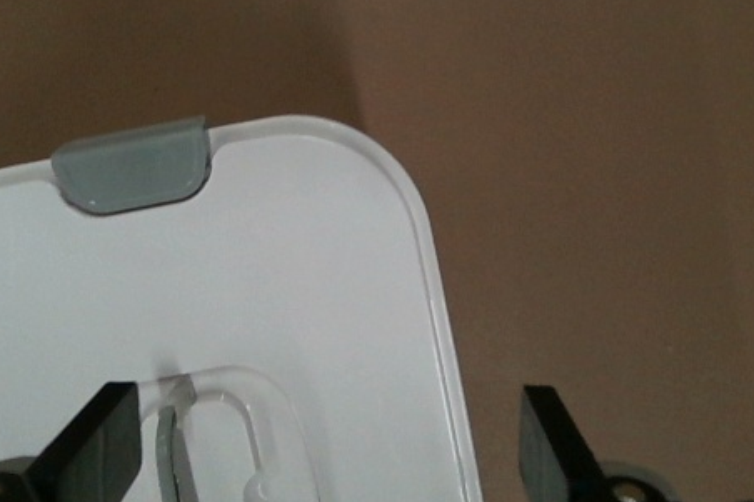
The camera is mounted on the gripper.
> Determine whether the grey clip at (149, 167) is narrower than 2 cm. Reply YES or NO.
NO
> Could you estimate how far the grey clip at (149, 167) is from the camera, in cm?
about 26.9 cm
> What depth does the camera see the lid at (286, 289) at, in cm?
about 27.8 cm
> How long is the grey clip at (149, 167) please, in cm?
about 6.4 cm
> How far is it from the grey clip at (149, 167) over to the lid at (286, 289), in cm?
about 7.7 cm
